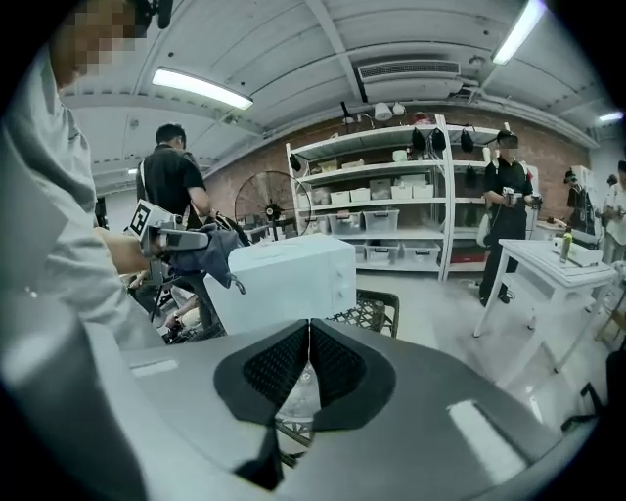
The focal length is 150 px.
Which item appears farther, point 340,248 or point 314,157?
point 314,157

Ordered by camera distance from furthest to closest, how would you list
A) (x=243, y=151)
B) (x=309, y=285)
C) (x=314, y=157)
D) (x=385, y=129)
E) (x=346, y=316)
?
(x=243, y=151), (x=314, y=157), (x=385, y=129), (x=346, y=316), (x=309, y=285)

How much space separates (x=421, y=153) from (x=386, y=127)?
0.539m

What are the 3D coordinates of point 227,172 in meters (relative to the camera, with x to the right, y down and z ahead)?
(-2.255, -1.982, 3.405)

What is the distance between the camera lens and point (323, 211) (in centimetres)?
213.5

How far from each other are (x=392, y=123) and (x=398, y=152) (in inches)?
27.45

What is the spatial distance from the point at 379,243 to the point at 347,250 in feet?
5.583

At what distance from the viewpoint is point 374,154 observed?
1.946m

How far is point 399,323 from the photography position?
3.716 feet

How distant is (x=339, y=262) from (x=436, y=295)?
1.662 metres

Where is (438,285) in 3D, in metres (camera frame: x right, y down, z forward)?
(1.572, 0.479, 1.461)

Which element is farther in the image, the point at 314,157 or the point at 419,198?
the point at 314,157

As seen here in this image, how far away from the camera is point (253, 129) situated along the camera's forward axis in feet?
7.790

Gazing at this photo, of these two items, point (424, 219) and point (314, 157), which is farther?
point (314, 157)

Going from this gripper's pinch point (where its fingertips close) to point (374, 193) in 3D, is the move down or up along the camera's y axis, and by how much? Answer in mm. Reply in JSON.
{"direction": "up", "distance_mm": 701}

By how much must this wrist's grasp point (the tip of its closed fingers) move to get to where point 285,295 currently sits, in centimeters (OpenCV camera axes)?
(-7.0, 8.9, 30.9)

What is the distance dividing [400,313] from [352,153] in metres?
2.314

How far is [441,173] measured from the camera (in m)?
1.608

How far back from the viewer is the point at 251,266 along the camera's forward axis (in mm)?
371

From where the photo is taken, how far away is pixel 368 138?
1535mm

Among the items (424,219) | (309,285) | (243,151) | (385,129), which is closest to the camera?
(309,285)

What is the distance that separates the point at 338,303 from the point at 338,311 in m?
0.036

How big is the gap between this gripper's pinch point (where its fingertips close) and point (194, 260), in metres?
0.211

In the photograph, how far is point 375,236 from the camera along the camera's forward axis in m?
1.790

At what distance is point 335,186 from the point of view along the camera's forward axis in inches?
93.01

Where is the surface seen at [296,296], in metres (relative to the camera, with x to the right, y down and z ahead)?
(-0.044, 0.152, 0.429)

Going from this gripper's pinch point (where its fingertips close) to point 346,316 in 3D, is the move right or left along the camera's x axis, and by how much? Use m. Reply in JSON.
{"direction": "right", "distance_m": 0.138}
